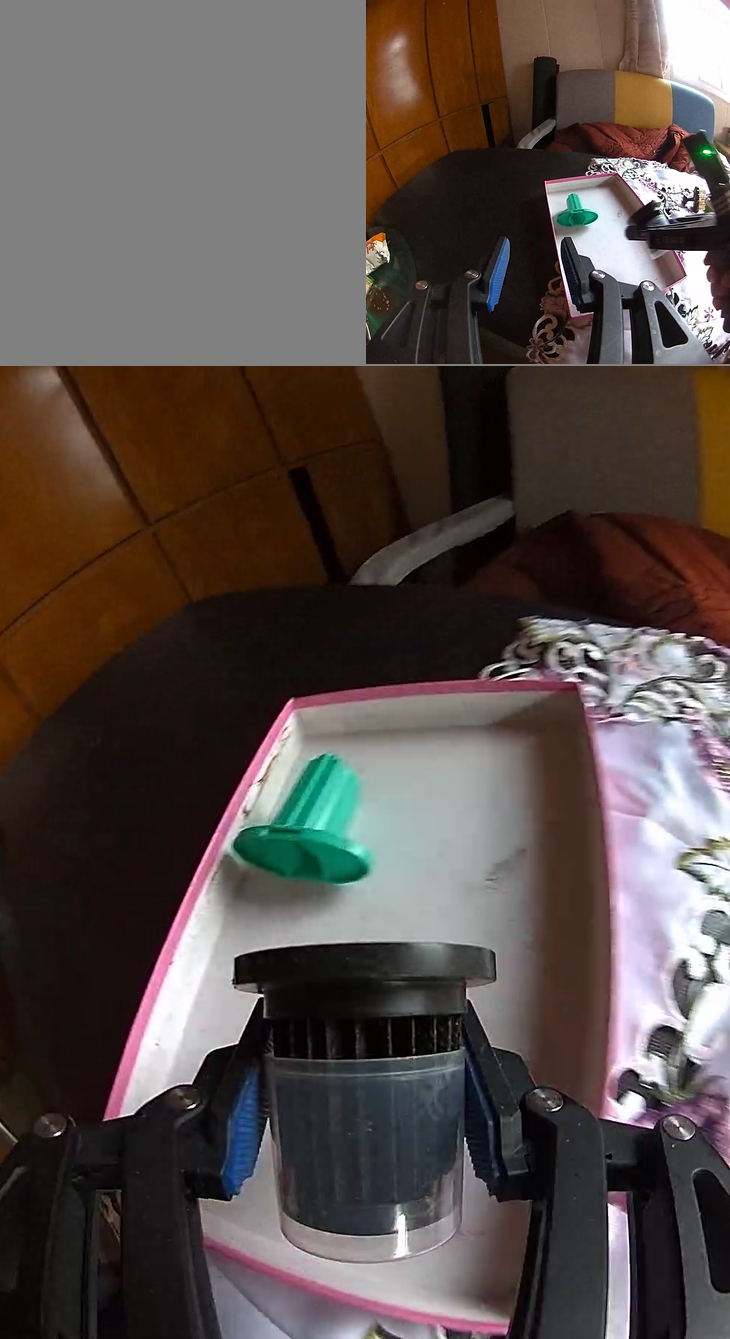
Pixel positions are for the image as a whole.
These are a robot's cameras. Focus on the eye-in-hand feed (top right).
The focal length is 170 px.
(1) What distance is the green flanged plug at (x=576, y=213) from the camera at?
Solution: Approximately 11.6 inches.
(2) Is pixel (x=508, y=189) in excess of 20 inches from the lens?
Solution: No
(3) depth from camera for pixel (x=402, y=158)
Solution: About 22.3 inches.
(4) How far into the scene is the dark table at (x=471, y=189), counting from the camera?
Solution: Its depth is about 17.4 inches.
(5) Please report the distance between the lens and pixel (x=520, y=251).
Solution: Looks like 10.8 inches.
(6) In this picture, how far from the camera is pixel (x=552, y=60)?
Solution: 40.2 inches, roughly.
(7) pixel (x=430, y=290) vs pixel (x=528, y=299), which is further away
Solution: Pixel (x=528, y=299) lies farther out.
